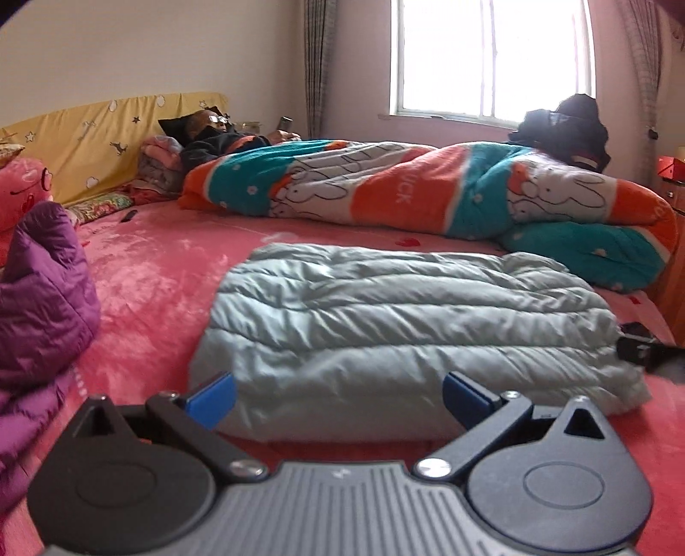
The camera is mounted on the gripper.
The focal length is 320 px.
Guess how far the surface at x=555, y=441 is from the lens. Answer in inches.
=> 2.4 inches, roughly.
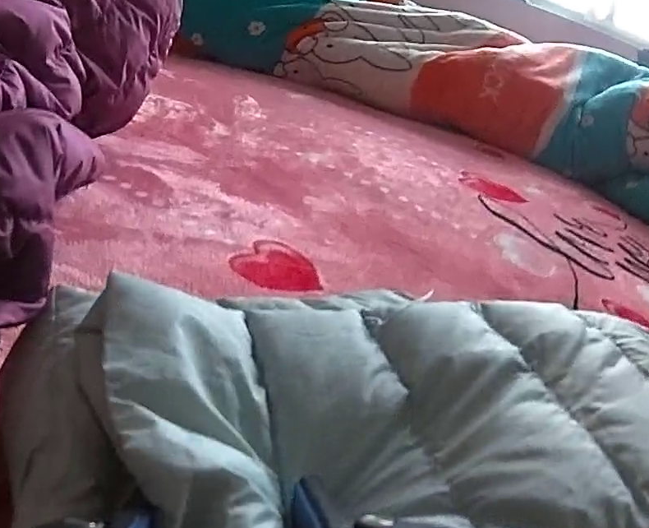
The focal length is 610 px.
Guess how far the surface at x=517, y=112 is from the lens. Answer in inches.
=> 34.3 inches, roughly.
